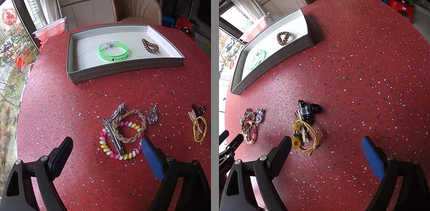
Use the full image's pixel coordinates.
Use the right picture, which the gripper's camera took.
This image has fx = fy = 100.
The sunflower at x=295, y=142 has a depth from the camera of 144 mm.
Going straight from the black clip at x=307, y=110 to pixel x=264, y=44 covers 313 mm.
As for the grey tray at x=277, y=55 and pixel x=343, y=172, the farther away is the grey tray at x=277, y=55.
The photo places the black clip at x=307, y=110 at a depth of 141 mm.
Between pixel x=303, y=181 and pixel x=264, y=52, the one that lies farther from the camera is pixel x=264, y=52.
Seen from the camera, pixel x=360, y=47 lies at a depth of 155 mm.
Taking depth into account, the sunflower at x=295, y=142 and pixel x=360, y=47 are 201 mm apart.
